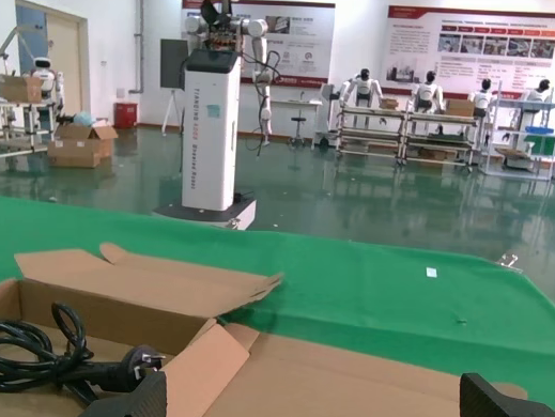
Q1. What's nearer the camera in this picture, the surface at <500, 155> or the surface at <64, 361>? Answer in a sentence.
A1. Comparing how far the surface at <500, 155> and the surface at <64, 361> are from the camera, the nearer is the surface at <64, 361>.

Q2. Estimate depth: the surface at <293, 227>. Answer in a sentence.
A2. Measured from the camera, the surface at <293, 227> is 3.29 meters away.

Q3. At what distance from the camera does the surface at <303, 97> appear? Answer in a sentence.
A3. The distance from the camera to the surface at <303, 97> is 6.75 meters.

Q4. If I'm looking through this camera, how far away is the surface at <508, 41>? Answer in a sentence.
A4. In this image, the depth of the surface at <508, 41> is roughly 6.06 meters.

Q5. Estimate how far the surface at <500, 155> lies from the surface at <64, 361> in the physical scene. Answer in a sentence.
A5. The distance separating the surface at <64, 361> and the surface at <500, 155> is roughly 6.58 meters.

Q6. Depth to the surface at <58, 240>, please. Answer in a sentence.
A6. In this image, the depth of the surface at <58, 240> is roughly 0.73 meters.

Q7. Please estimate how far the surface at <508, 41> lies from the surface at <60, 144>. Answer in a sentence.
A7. The direct distance between the surface at <508, 41> and the surface at <60, 144> works out to 6.27 meters.

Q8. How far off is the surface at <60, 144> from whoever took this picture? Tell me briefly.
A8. The surface at <60, 144> is at a depth of 4.86 meters.

